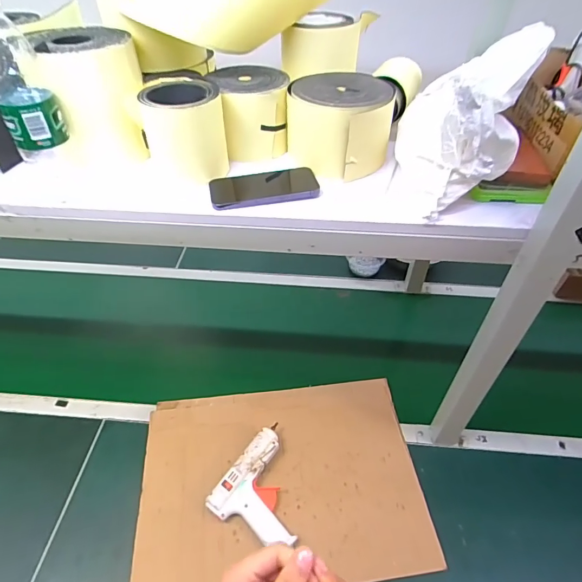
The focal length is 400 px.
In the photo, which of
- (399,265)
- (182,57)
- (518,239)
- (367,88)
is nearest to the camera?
(518,239)

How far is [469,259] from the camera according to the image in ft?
3.334

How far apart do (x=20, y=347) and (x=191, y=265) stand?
52.1 cm

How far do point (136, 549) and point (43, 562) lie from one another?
5.91 inches

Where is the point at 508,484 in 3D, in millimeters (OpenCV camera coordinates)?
(413, 368, 761)

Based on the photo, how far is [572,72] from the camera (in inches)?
27.17

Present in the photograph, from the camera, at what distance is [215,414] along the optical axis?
0.829 metres

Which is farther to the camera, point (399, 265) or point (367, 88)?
point (399, 265)

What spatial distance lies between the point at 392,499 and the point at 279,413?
261 mm

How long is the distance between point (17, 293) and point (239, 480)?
1189mm

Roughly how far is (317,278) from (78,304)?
954mm

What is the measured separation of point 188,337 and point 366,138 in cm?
91.5

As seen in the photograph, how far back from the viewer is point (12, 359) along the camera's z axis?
110.9cm

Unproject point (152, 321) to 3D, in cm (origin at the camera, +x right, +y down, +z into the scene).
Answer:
(-51.8, 11.2, 149.2)

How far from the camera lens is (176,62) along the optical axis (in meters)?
0.622

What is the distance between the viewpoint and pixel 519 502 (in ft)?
2.422

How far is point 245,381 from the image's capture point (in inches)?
49.92

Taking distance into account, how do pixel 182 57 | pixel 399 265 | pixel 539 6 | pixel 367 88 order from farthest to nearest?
pixel 399 265
pixel 539 6
pixel 182 57
pixel 367 88

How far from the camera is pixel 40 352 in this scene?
1.151 metres

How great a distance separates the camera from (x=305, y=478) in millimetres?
743

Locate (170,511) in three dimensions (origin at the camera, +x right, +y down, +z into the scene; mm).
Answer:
(-212, 390, 706)

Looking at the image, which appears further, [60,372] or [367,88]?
[60,372]

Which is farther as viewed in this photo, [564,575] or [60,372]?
[60,372]
